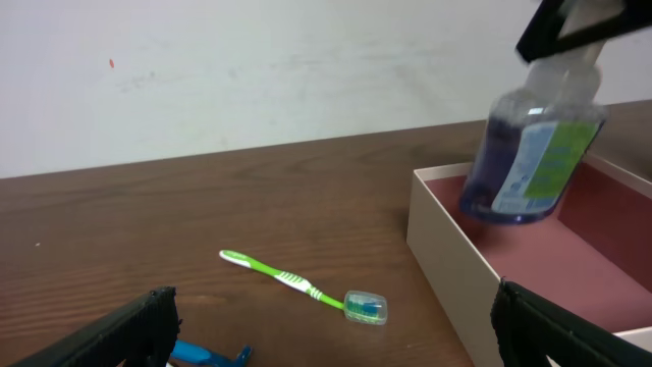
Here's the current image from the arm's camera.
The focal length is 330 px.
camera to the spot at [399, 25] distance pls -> The depth is 55.6 centimetres.
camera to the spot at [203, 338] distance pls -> The depth is 27.8 centimetres.
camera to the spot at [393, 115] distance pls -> The depth is 64.0 centimetres.
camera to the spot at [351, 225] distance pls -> The depth is 40.1 centimetres.
